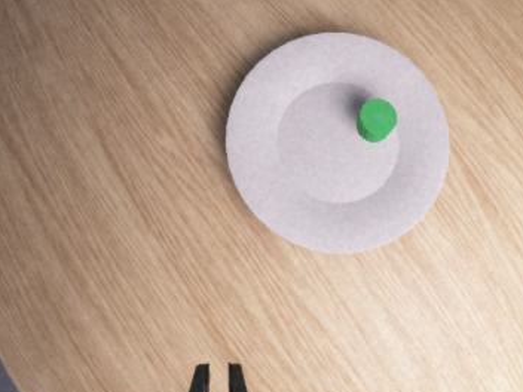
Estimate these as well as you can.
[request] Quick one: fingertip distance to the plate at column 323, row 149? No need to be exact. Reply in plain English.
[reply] Around 7 inches to the plate at column 323, row 149.
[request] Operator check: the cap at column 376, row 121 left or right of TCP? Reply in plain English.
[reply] Right, no doubt.
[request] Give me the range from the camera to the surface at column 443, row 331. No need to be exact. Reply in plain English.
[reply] Depth: 10 inches.
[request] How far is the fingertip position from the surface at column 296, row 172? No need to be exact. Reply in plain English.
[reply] It measures 7 inches.
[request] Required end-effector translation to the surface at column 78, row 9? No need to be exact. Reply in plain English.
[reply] Should be 6 inches to the left, 9 inches up and 9 inches forward.
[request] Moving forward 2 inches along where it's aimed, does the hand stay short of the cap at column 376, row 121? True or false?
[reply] true
